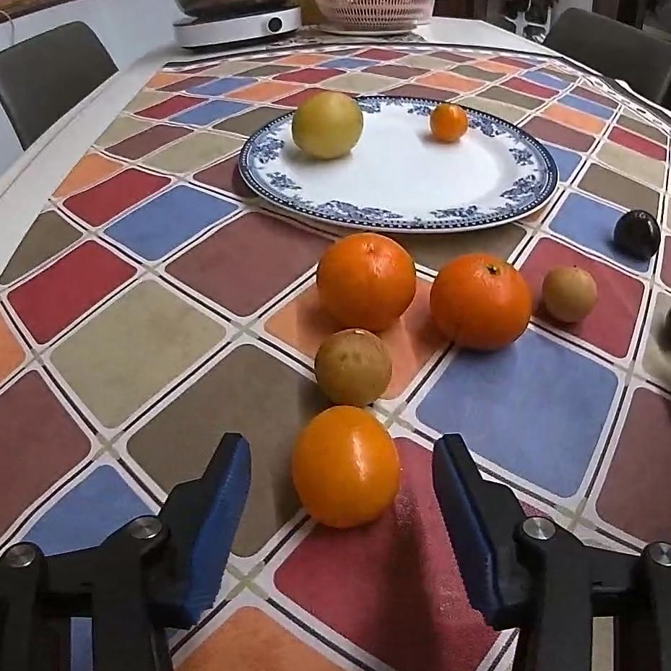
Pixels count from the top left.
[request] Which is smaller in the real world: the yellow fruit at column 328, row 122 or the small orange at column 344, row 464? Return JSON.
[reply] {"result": "small orange"}
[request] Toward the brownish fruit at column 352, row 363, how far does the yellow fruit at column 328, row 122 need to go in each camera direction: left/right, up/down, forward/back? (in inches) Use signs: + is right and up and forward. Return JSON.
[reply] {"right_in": 0.5, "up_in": -5.7, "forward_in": -4.7}
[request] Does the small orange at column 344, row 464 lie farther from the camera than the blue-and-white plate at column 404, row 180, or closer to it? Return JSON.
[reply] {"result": "closer"}
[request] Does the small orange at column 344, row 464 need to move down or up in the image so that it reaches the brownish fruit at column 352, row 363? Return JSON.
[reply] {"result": "up"}
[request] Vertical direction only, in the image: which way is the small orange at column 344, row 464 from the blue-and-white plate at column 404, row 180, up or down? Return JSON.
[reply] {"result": "down"}
